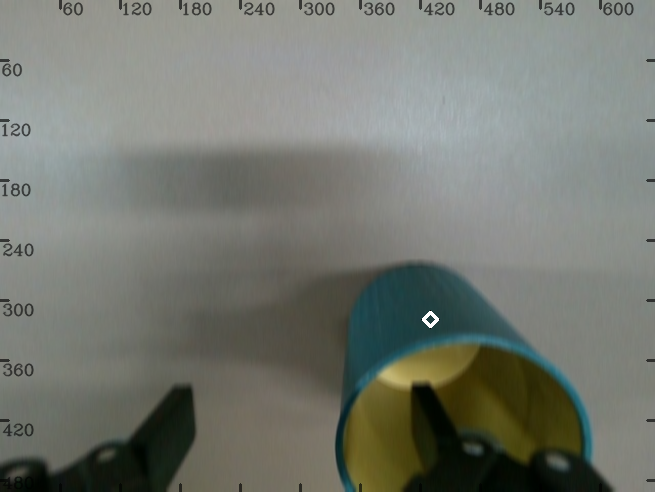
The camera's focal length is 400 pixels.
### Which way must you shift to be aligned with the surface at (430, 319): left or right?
right

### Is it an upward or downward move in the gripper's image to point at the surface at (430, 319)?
up

